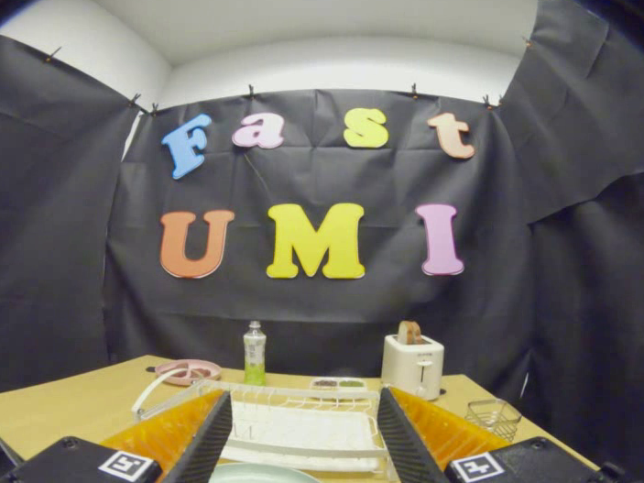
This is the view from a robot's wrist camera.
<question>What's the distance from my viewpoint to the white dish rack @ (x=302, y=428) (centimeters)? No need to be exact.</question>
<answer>42</answer>
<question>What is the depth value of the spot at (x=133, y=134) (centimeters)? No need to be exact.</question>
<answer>108</answer>
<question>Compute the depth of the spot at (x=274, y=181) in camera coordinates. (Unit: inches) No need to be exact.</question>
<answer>43</answer>
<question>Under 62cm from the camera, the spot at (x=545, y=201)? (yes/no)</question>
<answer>No</answer>
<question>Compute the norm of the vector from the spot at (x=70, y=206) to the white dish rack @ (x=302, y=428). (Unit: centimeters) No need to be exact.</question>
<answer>105</answer>
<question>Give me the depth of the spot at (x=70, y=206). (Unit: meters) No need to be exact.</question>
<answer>0.73</answer>
